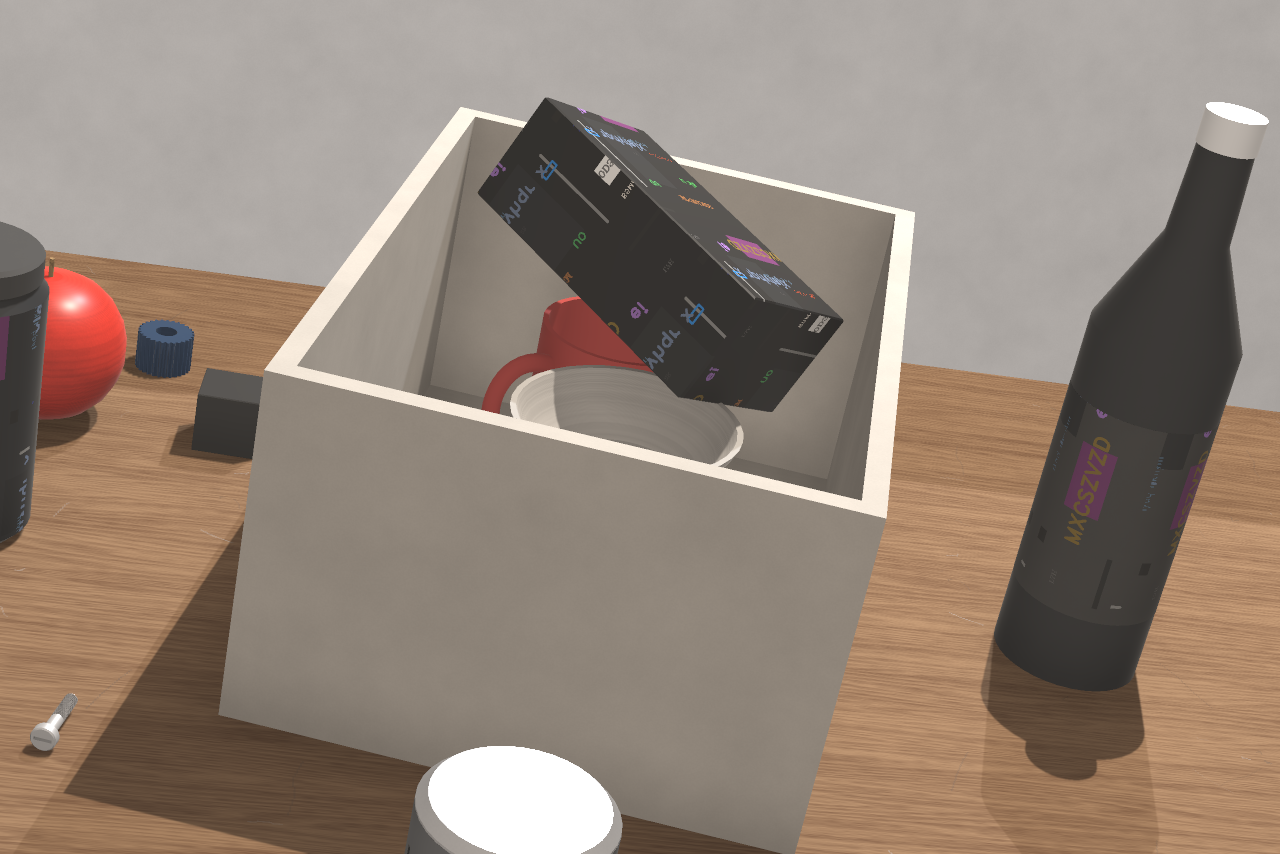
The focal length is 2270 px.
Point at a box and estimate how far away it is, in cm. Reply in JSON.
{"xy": [659, 258], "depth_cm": 110.4}
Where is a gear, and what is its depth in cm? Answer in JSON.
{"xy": [164, 348], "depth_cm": 127.1}
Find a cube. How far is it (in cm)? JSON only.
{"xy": [227, 413], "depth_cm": 120.0}
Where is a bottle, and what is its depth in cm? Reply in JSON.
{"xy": [1135, 432], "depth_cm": 110.0}
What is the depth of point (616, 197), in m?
1.119
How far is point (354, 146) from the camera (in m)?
1.478
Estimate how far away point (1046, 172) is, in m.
1.541
